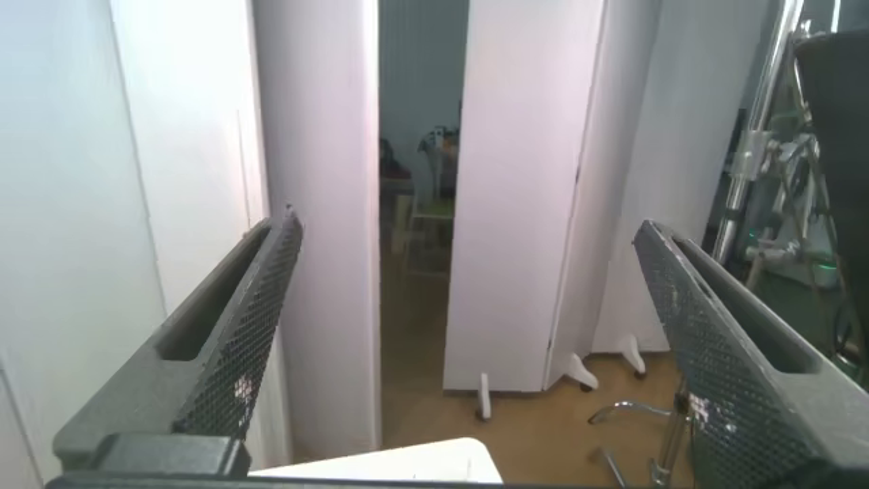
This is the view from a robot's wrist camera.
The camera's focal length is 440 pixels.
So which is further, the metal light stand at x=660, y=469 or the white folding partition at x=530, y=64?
the white folding partition
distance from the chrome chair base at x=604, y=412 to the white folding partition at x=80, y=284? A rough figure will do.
approximately 1728 millimetres
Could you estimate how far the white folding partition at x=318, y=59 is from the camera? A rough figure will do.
approximately 1022 millimetres
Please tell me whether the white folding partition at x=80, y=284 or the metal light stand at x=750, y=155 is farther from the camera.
the white folding partition
